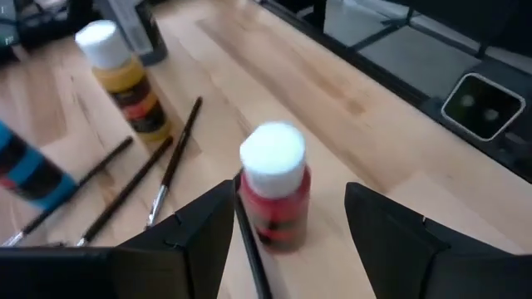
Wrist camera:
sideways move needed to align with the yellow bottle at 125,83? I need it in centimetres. 11.9 centimetres left to line up with the yellow bottle at 125,83.
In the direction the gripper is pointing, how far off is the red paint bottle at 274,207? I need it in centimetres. About 1.3 centimetres, forward only.
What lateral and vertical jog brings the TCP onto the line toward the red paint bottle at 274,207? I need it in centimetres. I'd say 0.7 centimetres left and 1.2 centimetres down.
